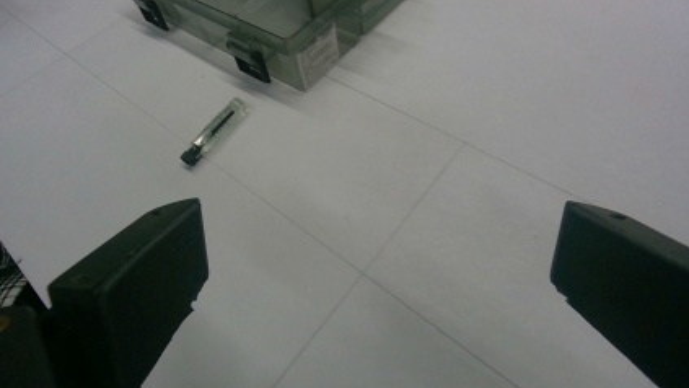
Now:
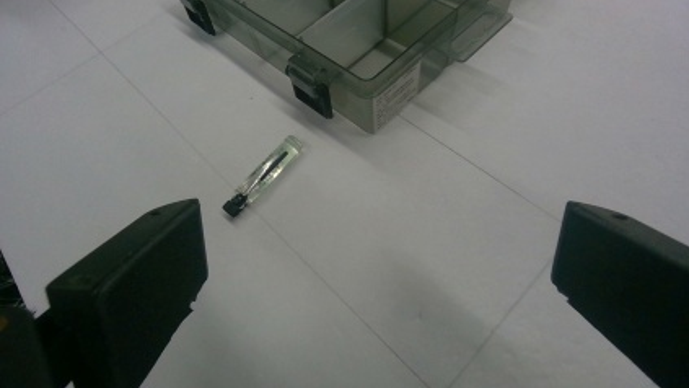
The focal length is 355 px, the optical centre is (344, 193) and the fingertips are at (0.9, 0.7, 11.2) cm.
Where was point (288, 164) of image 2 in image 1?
[236, 121]
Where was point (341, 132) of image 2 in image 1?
[279, 94]
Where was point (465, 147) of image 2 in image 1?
[380, 94]
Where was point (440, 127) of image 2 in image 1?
[360, 81]
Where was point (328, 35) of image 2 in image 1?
[259, 13]
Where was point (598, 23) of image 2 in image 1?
out of view
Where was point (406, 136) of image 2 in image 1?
[332, 90]
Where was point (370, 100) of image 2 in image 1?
[294, 56]
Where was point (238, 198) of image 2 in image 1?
[194, 148]
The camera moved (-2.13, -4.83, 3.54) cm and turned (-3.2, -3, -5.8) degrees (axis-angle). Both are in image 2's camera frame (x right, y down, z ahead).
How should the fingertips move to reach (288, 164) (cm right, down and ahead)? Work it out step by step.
In image 1: (236, 121)
Lens distortion: small
Without the rotation = (236, 121) rotated by (3.2, 3, 5.8) degrees = (263, 92)
Disparity in y = 92 − 164 = -72 px
Pixels from centre = 92 − 193 = -101 px
Depth = (focal length × move down − pixels from centre × move ahead) / disparity = (355 × (-4.83) − (-101) × 3.54) / (-72) = (-1714.65 − (-357.54)) / (-72) = -1357.11 / (-72) = 18.8 cm
Right of the camera = (x − centre x) × depth / focal length = (288 − 344) × 18.8 / 355 = -3.0 cm
Down from the camera = (y − centre y) × depth / focal length = (164 − 193) × 18.8 / 355 = -1.5 cm
From the fingertips = (right, down, depth) − fingertips = (-3.0, -1.5, 18.8) − (0.9, 0.7, 11.2) = (-3.9, -2.2, 7.6) cm
Between the fingers? no
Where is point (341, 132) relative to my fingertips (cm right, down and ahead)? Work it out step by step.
In image 1: (279, 94)
Lens distortion: small
Without the rotation = (279, 94) rotated by (3.2, 3, 5.8) degrees = (308, 68)
Disparity in y = 68 − 132 = -64 px
Pixels from centre = 68 − 193 = -125 px
Depth = (focal length × move down − pixels from centre × move ahead) / disparity = (355 × (-4.83) − (-125) × 3.54) / (-64) = (-1714.65 − (-442.5)) / (-64) = -1272.15 / (-64) = 19.9 cm
Right of the camera = (x − centre x) × depth / focal length = (341 − 344) × 19.9 / 355 = -0.2 cm
Down from the camera = (y − centre y) × depth / focal length = (132 − 193) × 19.9 / 355 = -3.4 cm
From the fingertips = (right, down, depth) − fingertips = (-0.2, -3.4, 19.9) − (0.9, 0.7, 11.2) = (-1.1, -4.1, 8.7) cm
Between the fingers? no
